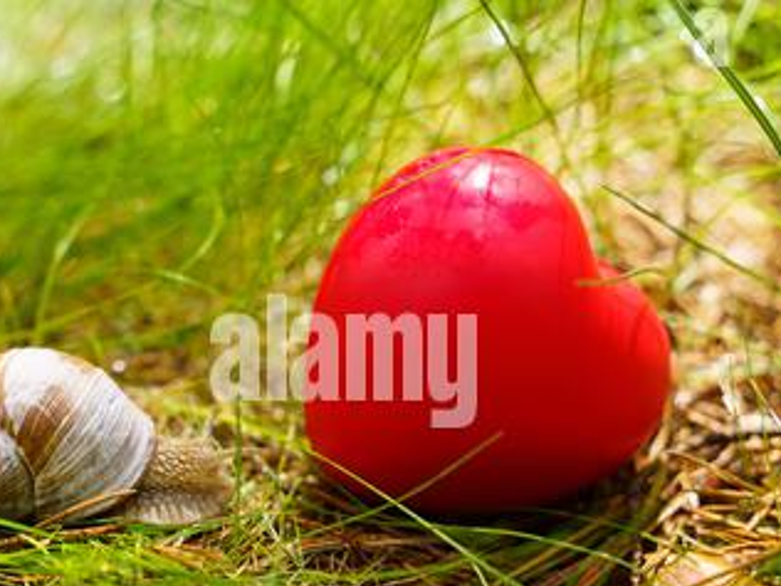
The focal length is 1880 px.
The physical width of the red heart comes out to 0.065 meters.
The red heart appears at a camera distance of 0.331 meters.
